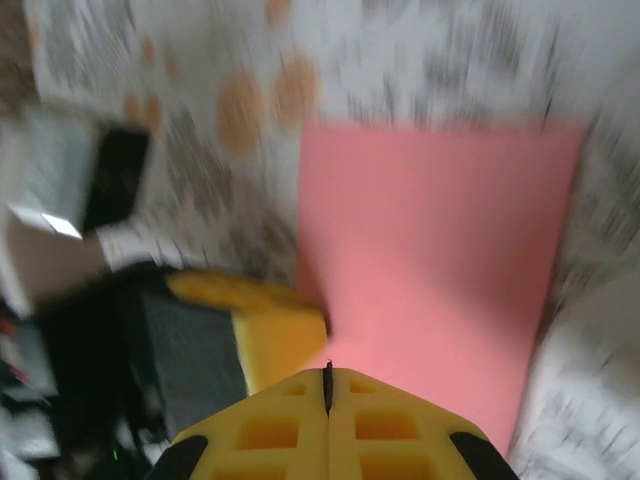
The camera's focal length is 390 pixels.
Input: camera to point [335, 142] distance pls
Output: 14.4 centimetres
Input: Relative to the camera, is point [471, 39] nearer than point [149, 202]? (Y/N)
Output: Y
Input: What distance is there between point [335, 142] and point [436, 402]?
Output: 9.7 centimetres
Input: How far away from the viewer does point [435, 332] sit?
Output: 12.5 centimetres
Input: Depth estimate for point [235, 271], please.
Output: 21.0 centimetres
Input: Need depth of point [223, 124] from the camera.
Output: 19.8 centimetres
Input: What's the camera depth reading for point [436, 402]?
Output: 12.8 centimetres
